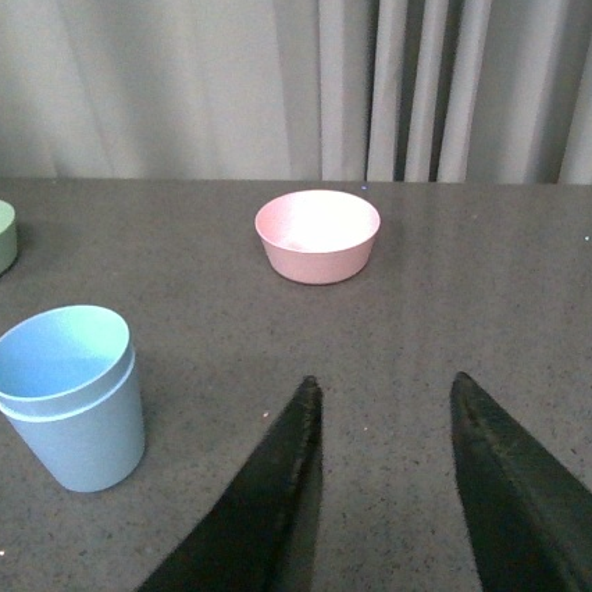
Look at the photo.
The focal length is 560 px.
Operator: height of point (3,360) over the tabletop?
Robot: around 8.6 centimeters
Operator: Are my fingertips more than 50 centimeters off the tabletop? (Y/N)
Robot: N
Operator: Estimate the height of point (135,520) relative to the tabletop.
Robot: around 0.0 centimeters
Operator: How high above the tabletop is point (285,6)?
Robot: around 21.1 centimeters
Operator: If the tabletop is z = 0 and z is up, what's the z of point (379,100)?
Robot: around 11.0 centimeters
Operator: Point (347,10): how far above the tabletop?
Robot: around 21.0 centimeters
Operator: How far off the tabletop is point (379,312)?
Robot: around 0.0 centimeters
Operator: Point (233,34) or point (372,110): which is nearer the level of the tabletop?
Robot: point (372,110)
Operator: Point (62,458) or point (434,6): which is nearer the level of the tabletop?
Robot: point (62,458)
